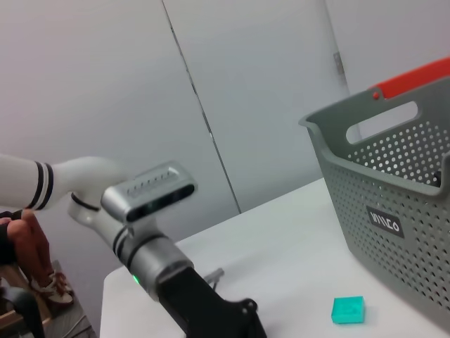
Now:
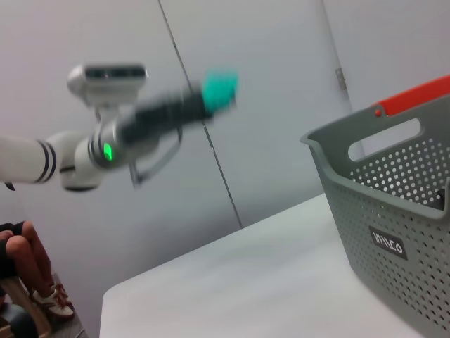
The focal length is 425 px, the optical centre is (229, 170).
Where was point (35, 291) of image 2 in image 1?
[34, 279]
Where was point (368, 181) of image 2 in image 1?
[366, 163]
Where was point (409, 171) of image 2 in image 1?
[406, 154]
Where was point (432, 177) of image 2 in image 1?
[429, 159]
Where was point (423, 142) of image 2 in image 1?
[420, 125]
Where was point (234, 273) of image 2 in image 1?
[233, 256]
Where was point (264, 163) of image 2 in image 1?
[262, 148]
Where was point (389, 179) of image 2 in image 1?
[387, 162]
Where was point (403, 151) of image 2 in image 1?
[401, 133]
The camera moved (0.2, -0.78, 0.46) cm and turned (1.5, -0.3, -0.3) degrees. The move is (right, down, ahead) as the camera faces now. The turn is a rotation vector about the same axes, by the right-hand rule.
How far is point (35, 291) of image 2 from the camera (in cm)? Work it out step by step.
In image 1: (34, 279)
Lens distortion: small
Corrected for the turn = (34, 279) rotated by (-1.5, 0.3, 0.3) degrees = (35, 290)
Disparity in y = 290 - 291 = -1 px, too small to triangulate
Depth by eye ≈ 229.5 cm
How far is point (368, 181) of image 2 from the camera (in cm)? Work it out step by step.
In image 1: (366, 163)
Lens distortion: small
Corrected for the turn = (366, 163) rotated by (-1.5, 0.3, 0.3) degrees = (368, 175)
Disparity in y = 175 - 181 = -6 px, too small to triangulate
Depth by eye ≈ 60.5 cm
